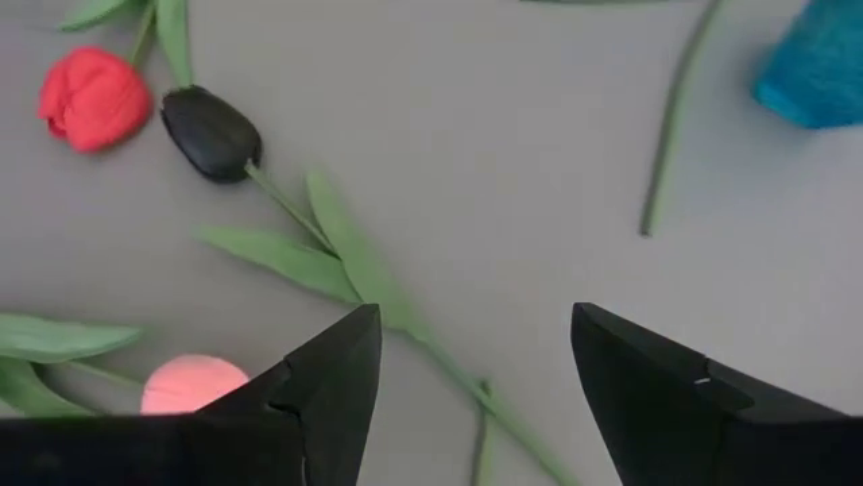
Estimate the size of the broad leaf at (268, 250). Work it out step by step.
Real span ≈ 7.2 cm
Endpoints: (208, 226), (350, 284)
Apparent span = √((350 - 208)² + (284 - 226)²) = 153 px
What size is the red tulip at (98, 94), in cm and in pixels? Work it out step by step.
Real span ≈ 4.5 cm
Endpoints: (51, 130), (133, 68)
Apparent span = √((133 - 51)² + (130 - 68)²) = 103 px
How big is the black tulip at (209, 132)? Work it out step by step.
Real span ≈ 4.6 cm
Endpoints: (169, 92), (243, 166)
Apparent span = √((243 - 169)² + (166 - 92)²) = 105 px
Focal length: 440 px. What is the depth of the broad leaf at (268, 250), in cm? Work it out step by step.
Depth = focal length · real span / apparent span = 440 · 7.2 / 153 = 20.7 cm
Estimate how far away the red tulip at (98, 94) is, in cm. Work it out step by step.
Depth = focal length · real span / apparent span = 440 · 4.5 / 103 = 19.2 cm
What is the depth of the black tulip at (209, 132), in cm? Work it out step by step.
Depth = focal length · real span / apparent span = 440 · 4.6 / 105 = 19.3 cm
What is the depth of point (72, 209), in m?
0.200
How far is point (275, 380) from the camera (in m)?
0.066
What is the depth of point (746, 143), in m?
0.233
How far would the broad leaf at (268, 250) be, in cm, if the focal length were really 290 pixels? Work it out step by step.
Depth = focal length · real span / apparent span = 290 · 7.2 / 153 = 13.6 cm
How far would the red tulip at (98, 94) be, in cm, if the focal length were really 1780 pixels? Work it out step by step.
Depth = focal length · real span / apparent span = 1780 · 4.5 / 103 = 77.8 cm
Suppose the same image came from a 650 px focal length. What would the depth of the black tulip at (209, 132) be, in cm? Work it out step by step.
Depth = focal length · real span / apparent span = 650 · 4.6 / 105 = 28.5 cm
